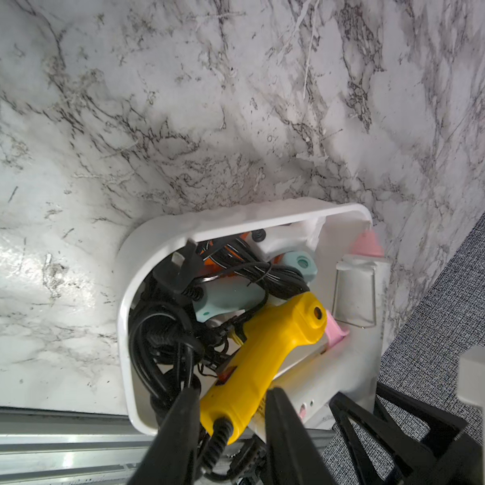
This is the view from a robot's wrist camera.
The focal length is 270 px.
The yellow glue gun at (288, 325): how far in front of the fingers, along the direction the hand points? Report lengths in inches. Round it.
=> Something like 3 in.
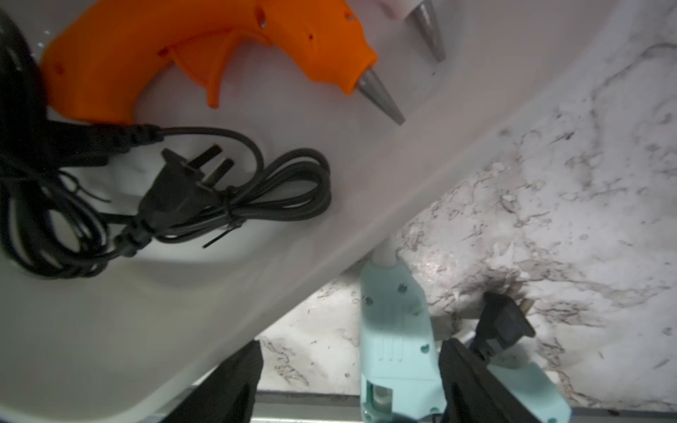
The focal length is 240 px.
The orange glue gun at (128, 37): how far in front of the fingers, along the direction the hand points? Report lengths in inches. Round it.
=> Something like 2 in.
